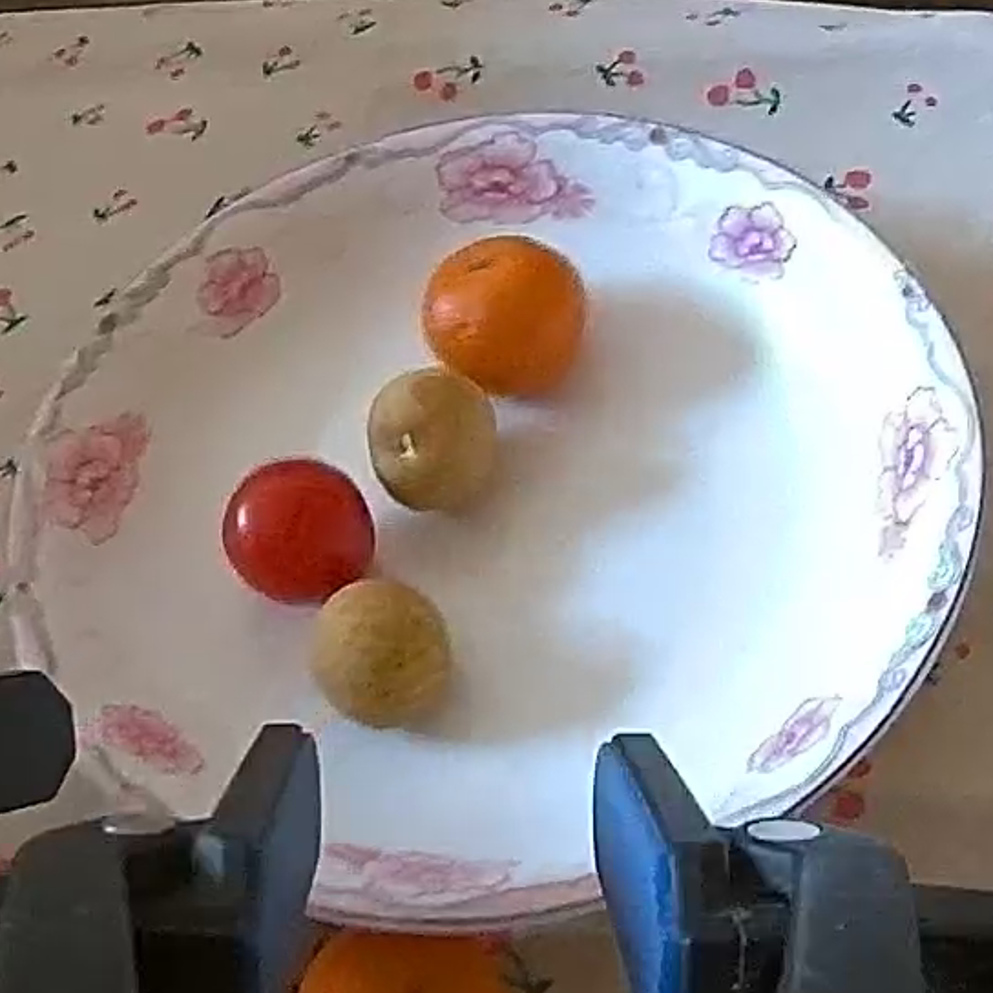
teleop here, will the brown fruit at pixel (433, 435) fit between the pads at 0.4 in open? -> no
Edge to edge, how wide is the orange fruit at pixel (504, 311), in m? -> 0.033 m
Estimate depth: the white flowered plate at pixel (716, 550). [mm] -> 256 mm
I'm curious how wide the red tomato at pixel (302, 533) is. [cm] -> 2.9 cm
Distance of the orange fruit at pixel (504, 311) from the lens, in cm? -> 27.1 cm
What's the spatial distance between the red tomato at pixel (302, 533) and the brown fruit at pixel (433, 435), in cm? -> 3.2 cm
